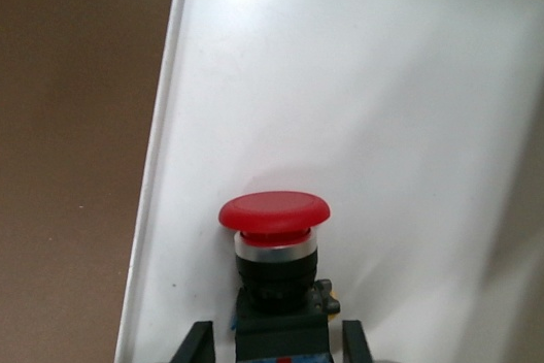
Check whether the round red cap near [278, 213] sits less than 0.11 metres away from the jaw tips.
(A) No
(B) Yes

(B)

